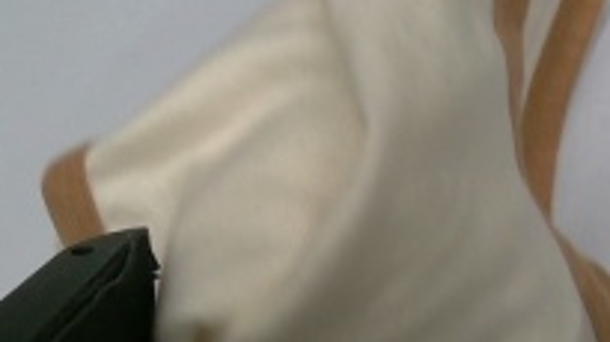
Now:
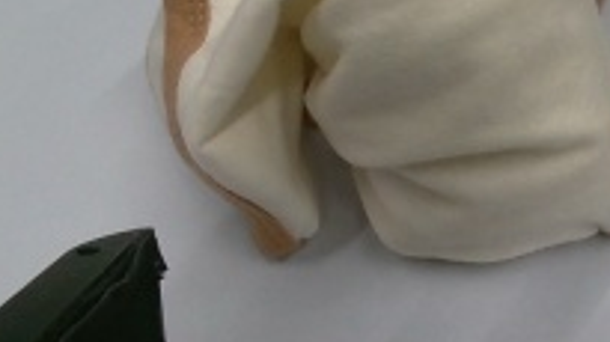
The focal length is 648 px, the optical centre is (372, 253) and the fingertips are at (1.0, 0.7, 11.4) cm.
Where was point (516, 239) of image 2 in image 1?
out of view
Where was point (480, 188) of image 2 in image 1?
out of view
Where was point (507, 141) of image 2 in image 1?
out of view
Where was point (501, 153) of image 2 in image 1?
out of view
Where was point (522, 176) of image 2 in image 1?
out of view
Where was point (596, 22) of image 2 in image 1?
[544, 262]
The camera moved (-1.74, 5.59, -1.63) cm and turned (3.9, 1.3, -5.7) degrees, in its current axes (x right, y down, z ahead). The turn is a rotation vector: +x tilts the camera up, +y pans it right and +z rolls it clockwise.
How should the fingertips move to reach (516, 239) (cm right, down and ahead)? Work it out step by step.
In image 1: out of view, so can't triangulate
Depth: about 14.6 cm
Right of the camera = (x - centre x) * depth / focal length = (516 - 372) * 14.6 / 648 = 3.2 cm
Down from the camera = (y - centre y) * depth / focal length = (239 - 253) * 14.6 / 648 = -0.3 cm
Offset = (right, down, depth) - fingertips = (3.2, -0.3, 14.6) - (1.0, 0.7, 11.4) = (2.2, -1.0, 3.2) cm
Would the fingertips close on that exact spot? no
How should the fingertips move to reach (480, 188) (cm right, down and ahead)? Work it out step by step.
In image 1: out of view, so can't triangulate
Depth: about 12.8 cm
Right of the camera = (x - centre x) * depth / focal length = (480 - 372) * 12.8 / 648 = 2.1 cm
Down from the camera = (y - centre y) * depth / focal length = (188 - 253) * 12.8 / 648 = -1.3 cm
Offset = (right, down, depth) - fingertips = (2.1, -1.3, 12.8) - (1.0, 0.7, 11.4) = (1.1, -2.0, 1.4) cm
Would the fingertips close on that exact spot? no
